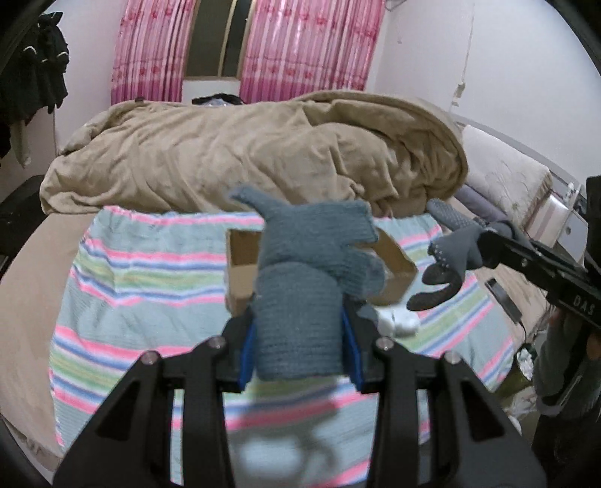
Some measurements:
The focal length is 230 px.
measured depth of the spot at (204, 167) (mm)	440
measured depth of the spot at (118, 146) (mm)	386
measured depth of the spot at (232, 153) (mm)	462
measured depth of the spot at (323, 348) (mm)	83
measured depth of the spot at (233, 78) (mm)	2097
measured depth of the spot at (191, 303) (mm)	283
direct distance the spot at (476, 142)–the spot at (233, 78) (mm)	2515
